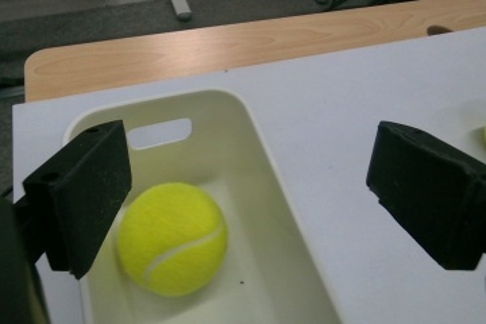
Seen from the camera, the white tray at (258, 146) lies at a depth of 15.7 cm.
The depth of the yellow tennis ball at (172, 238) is 15.5 cm.
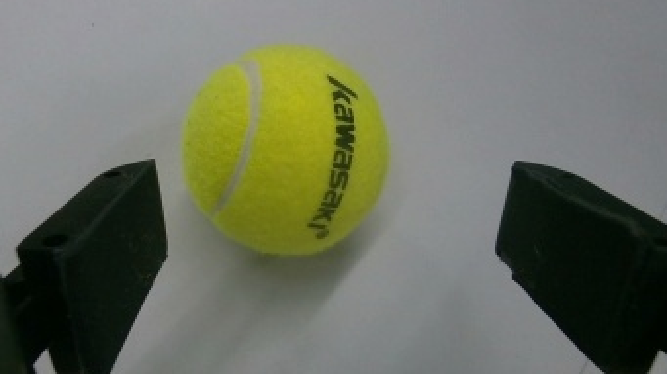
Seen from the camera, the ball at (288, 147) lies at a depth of 10.8 cm.
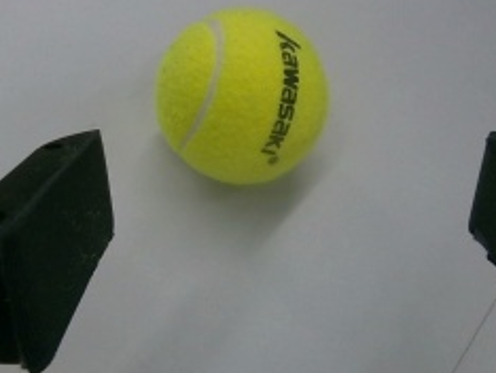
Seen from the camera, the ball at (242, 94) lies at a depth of 14.9 cm.
